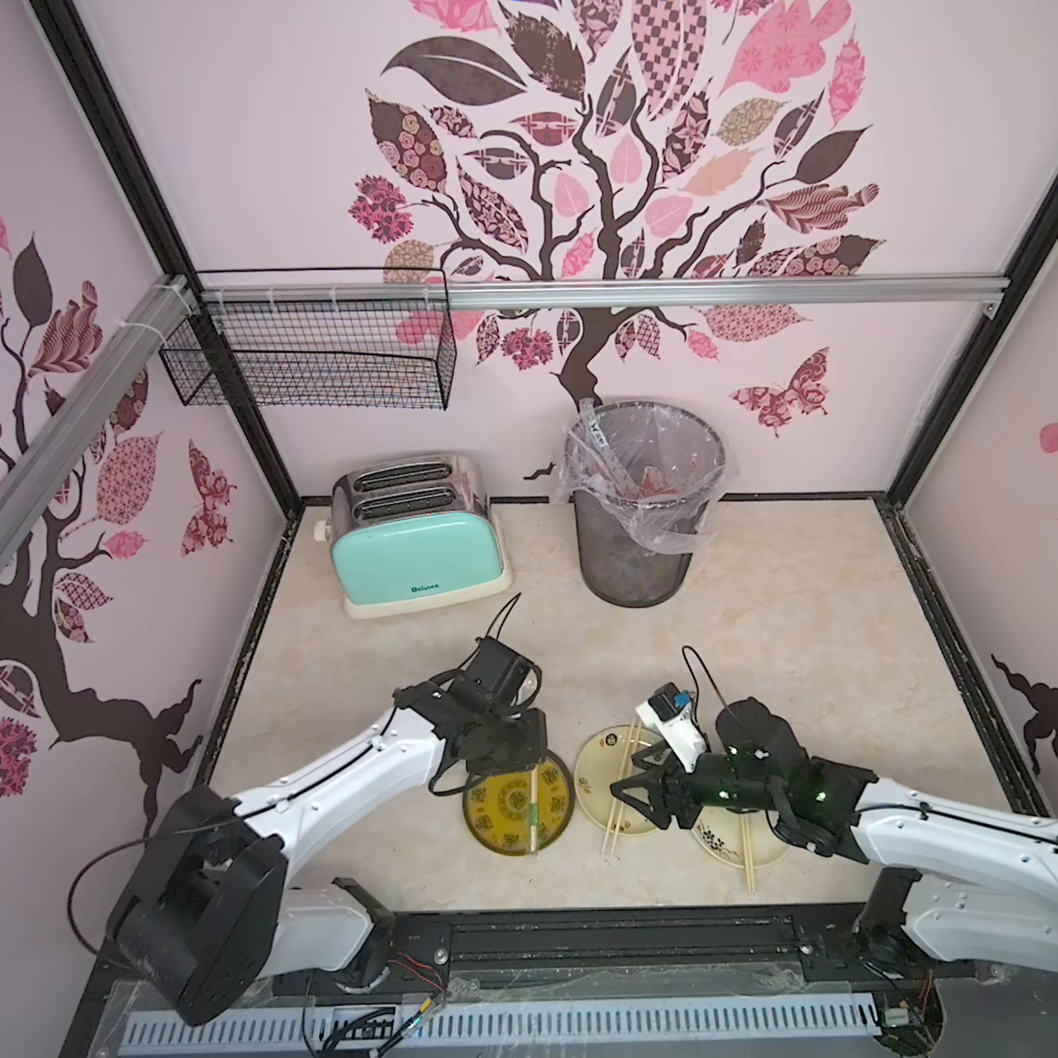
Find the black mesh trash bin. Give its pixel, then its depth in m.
(644, 477), 1.096 m
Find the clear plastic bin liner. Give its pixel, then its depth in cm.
(662, 466), 105.9 cm
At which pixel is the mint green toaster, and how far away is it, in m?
(413, 533), 0.942 m
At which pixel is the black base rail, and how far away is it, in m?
(406, 955), 0.740 m
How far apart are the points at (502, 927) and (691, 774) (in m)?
0.313
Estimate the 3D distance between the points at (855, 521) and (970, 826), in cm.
78.2
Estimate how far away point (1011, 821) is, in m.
0.507
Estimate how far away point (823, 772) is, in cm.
64.4
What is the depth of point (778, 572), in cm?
112.9
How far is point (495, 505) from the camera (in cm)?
124.0
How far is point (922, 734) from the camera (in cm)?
93.8
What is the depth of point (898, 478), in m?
1.238
